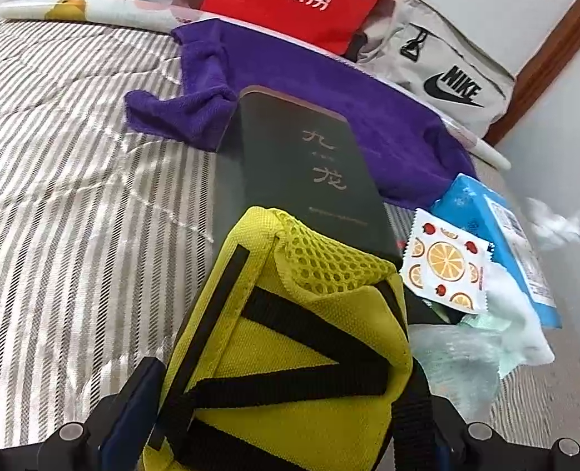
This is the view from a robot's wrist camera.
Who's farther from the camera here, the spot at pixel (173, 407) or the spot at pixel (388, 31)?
spot at pixel (388, 31)
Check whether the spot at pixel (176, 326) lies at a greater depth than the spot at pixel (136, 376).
Yes.
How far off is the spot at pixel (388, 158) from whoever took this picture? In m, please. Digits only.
0.27
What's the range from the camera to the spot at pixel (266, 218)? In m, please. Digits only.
0.10
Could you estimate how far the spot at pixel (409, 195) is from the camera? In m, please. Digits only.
0.30
